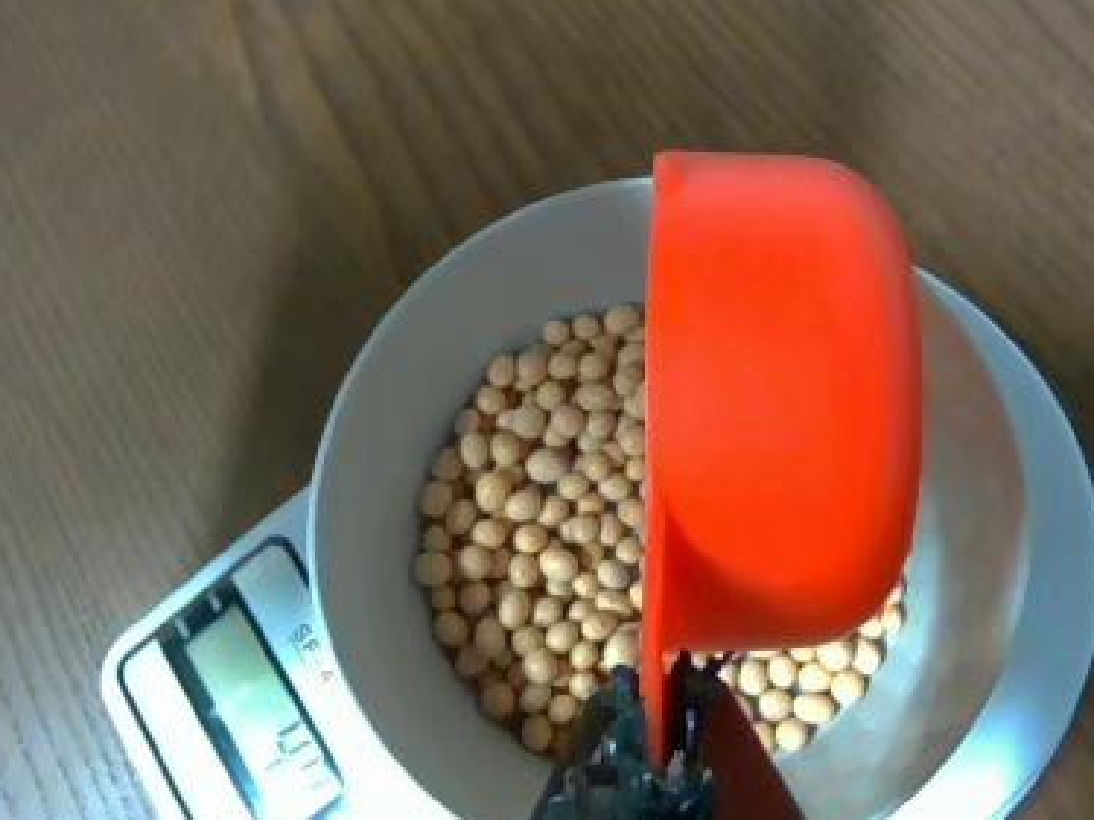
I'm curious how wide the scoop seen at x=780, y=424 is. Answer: Approx. 2.7 cm
